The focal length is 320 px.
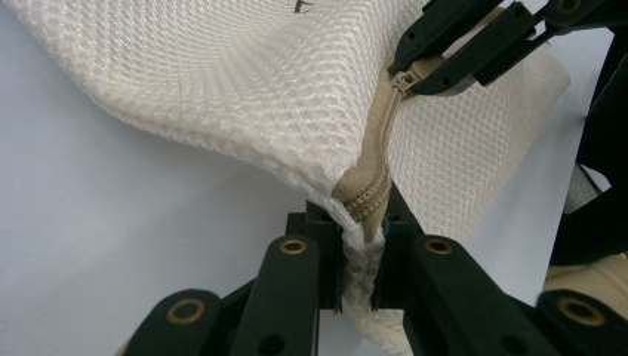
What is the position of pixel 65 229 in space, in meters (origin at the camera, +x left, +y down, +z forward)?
(0.085, 0.017, 0.108)

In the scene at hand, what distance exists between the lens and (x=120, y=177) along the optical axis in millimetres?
122

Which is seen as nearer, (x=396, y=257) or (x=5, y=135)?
(x=396, y=257)

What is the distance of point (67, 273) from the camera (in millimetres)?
104

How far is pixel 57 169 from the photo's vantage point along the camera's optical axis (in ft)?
0.378

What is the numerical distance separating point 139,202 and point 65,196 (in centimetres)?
2.4

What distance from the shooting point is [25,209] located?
0.349 ft

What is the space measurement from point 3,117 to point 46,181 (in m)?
0.030

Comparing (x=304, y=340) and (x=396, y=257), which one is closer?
(x=304, y=340)

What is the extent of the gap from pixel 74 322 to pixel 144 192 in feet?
0.154

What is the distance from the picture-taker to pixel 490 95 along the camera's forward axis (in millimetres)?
187

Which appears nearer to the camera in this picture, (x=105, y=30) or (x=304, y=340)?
(x=304, y=340)

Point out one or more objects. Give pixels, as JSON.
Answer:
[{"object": "beige zipper", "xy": [373, 157]}]

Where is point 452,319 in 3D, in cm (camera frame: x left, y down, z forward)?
(-2.2, 2.2, 5.1)

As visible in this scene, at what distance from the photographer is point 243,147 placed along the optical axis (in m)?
0.077

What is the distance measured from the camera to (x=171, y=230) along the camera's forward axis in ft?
0.395

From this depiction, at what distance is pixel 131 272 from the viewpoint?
0.111m
